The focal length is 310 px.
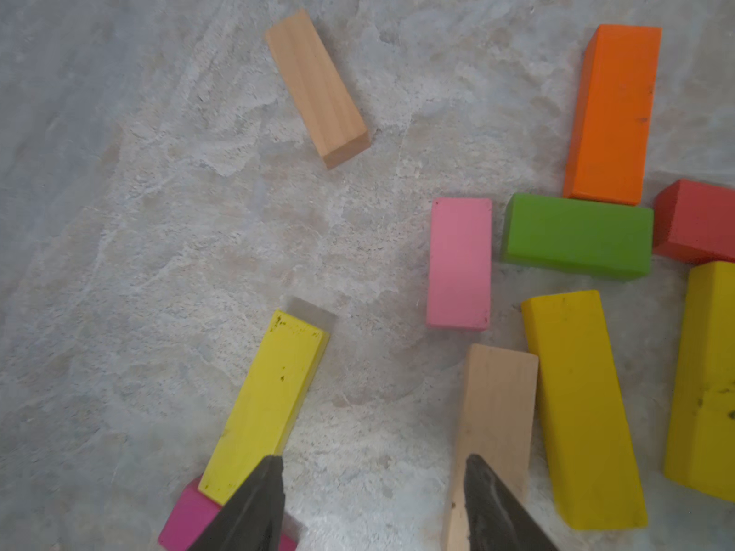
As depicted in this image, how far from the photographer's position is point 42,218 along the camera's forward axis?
0.714 ft

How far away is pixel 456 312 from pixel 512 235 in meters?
0.045

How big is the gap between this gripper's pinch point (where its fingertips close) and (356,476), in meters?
0.071

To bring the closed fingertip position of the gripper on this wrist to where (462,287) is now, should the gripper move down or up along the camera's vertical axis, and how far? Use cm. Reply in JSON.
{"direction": "up", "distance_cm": 4.9}

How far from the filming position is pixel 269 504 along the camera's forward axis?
0.080 m

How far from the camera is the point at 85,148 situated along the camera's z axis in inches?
8.86

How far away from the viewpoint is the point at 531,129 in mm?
177

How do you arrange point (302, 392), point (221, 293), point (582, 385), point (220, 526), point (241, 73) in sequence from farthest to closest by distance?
point (241, 73)
point (221, 293)
point (302, 392)
point (582, 385)
point (220, 526)

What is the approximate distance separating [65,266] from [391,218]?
0.710ft

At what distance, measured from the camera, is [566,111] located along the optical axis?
0.177 metres

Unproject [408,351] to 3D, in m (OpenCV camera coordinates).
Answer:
(0.021, 0.038, 0.161)

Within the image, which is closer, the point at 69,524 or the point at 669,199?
the point at 669,199

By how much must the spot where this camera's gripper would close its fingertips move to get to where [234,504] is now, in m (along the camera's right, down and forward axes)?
(-0.033, -0.004, -0.021)

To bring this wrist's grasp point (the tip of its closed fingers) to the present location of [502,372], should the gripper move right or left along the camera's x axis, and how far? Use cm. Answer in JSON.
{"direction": "right", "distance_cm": 6.1}

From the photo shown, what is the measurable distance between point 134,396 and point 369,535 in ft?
0.494

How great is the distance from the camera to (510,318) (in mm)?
157

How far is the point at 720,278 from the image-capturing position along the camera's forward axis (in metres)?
0.132

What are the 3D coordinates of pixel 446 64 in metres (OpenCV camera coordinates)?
(0.048, -0.119, 0.194)

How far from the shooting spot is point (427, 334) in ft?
0.529

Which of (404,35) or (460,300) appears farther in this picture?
(404,35)

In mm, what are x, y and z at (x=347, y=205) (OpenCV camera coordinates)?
(-12, -38, 184)

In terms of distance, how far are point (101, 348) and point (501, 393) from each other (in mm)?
230

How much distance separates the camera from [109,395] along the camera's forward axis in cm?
18.1

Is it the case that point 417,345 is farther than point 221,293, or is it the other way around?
point 221,293

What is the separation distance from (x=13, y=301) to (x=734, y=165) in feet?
1.409

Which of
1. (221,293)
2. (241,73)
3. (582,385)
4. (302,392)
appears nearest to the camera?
(582,385)

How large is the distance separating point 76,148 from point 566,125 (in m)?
0.323
